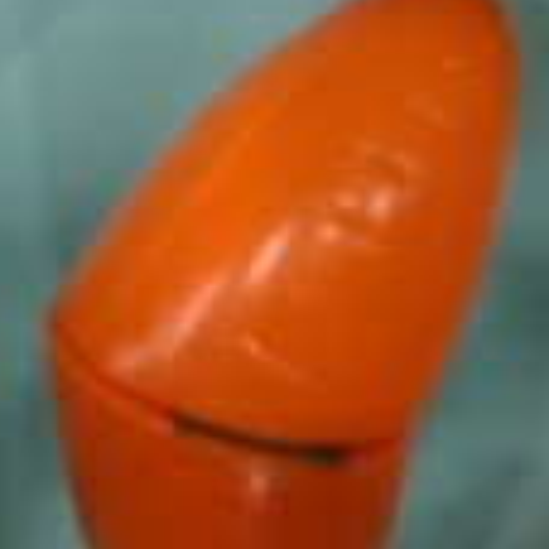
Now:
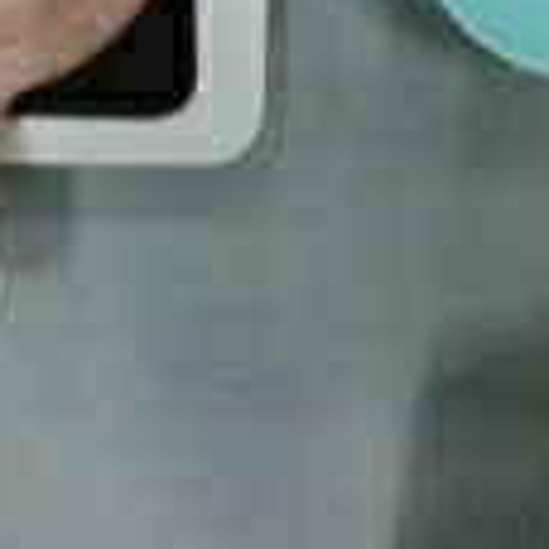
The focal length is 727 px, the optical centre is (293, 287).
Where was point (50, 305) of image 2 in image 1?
out of view
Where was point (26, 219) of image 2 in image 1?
out of view
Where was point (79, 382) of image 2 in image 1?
out of view
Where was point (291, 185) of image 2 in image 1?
out of view
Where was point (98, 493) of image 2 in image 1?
out of view
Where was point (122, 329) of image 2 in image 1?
out of view
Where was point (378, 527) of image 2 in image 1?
out of view
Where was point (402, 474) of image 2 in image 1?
out of view
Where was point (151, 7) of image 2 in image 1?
out of view
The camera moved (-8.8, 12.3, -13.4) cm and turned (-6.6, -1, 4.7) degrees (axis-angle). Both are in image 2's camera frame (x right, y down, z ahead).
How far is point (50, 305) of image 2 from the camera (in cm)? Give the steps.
Same point in image 1: out of view, so can't triangulate
Depth by eye: about 28.0 cm
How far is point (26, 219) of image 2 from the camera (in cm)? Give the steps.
Same point in image 1: out of view, so can't triangulate
Depth by eye: about 26.4 cm
